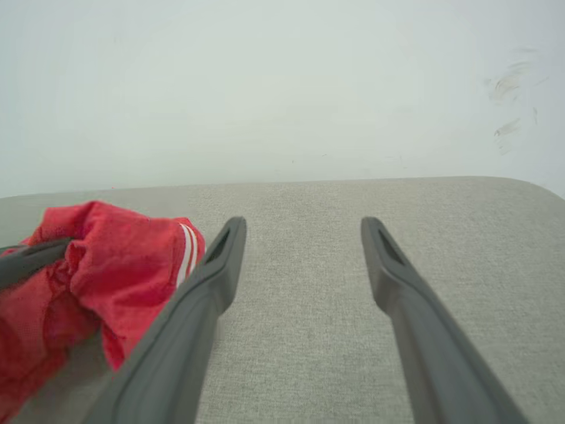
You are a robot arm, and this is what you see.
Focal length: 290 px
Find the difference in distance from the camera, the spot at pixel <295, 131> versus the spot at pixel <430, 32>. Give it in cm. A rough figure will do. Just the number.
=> 13
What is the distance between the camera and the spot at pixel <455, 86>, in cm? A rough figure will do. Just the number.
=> 51
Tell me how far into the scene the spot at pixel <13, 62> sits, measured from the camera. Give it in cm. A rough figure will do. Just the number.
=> 61
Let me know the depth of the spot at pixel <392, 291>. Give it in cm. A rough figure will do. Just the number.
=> 8
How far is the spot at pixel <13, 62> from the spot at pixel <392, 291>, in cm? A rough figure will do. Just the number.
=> 88
